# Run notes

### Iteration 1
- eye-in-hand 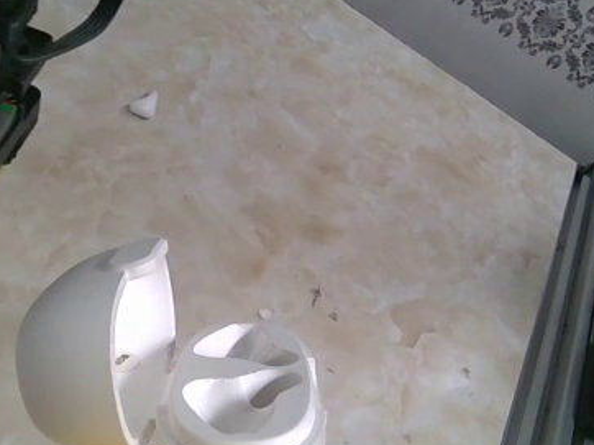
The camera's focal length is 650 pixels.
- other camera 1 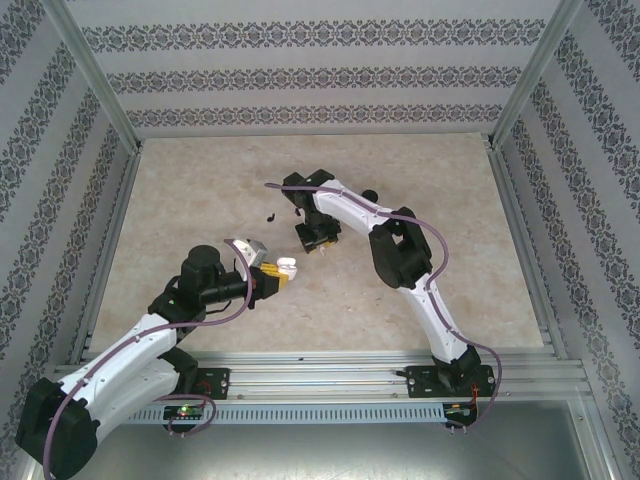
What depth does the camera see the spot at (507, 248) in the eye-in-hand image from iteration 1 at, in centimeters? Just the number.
49.7

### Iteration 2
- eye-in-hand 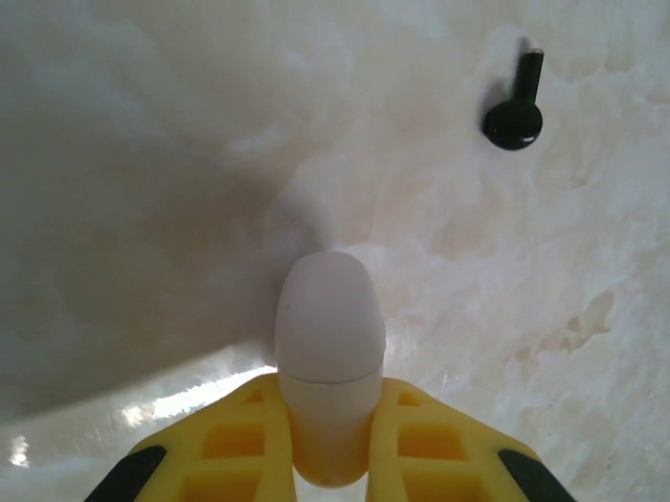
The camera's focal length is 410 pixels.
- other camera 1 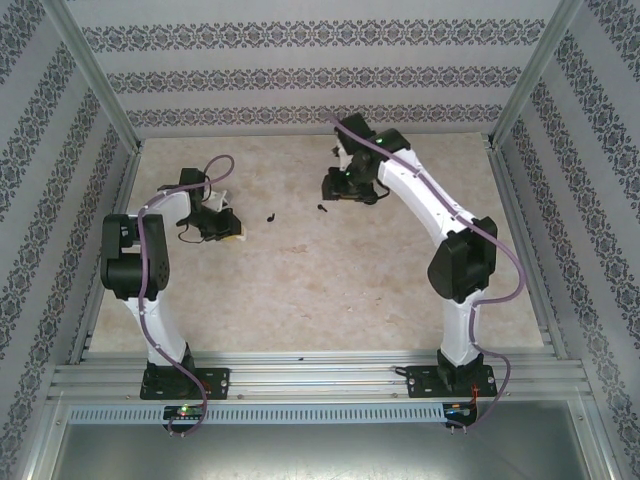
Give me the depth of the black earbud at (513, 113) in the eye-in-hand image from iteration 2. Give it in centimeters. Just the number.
12.6
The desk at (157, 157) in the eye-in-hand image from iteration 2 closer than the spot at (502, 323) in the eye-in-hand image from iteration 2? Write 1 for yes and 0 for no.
1
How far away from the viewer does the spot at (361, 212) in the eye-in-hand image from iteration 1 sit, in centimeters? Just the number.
44.7
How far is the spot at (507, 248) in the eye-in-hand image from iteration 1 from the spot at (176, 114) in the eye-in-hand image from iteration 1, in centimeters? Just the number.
26.3
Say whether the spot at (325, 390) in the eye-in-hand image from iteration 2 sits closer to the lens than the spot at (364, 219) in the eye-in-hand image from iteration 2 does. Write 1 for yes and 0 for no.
1
